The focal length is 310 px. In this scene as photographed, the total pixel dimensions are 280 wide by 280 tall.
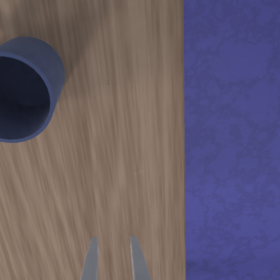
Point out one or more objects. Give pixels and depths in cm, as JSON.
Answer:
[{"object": "mug", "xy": [6, 83], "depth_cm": 30.1}]

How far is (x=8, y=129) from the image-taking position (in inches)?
10.13

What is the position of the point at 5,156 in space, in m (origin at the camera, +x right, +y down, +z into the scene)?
(-0.150, 0.019, 0.339)

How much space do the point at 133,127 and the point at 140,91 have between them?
41mm

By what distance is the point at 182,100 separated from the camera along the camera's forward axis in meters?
0.34

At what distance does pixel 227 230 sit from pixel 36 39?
4.469 feet

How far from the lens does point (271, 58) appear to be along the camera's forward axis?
44.68 inches

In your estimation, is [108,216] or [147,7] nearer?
[147,7]

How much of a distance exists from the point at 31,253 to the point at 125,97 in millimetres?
243

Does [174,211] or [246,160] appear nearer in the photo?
[174,211]

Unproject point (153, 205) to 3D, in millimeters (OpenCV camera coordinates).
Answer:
(16, 80, 390)

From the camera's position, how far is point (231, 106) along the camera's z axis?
1.20m

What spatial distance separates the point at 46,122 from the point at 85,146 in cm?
10.9

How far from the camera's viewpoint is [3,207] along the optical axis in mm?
367

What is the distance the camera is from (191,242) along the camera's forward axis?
1.46 metres

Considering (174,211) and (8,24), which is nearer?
(8,24)

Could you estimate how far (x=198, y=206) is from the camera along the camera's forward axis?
4.528ft

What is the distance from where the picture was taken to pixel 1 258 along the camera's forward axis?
0.40 meters
